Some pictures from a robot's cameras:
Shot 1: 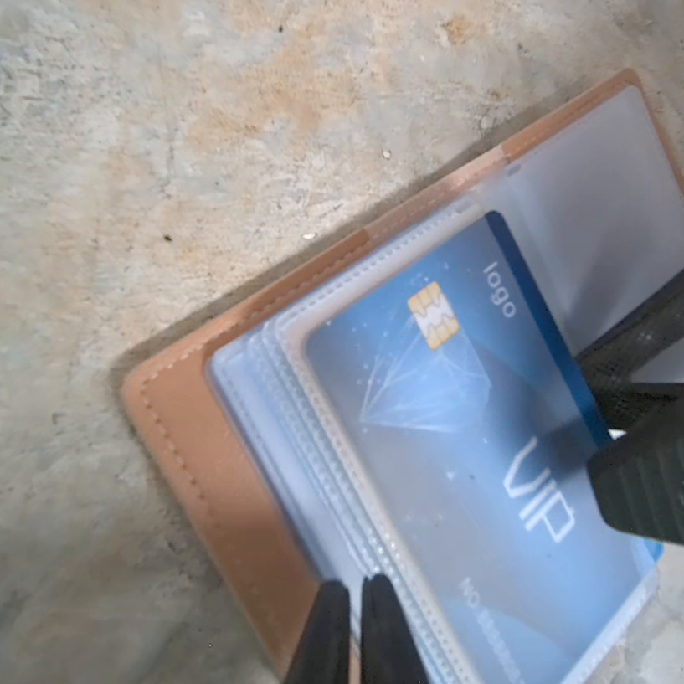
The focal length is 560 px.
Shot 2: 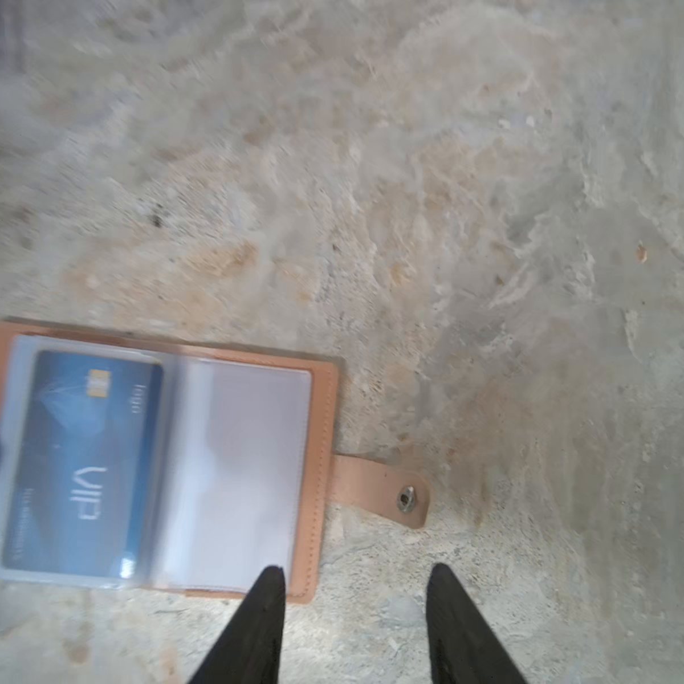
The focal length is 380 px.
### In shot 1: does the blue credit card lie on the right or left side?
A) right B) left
A

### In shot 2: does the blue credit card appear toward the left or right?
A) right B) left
B

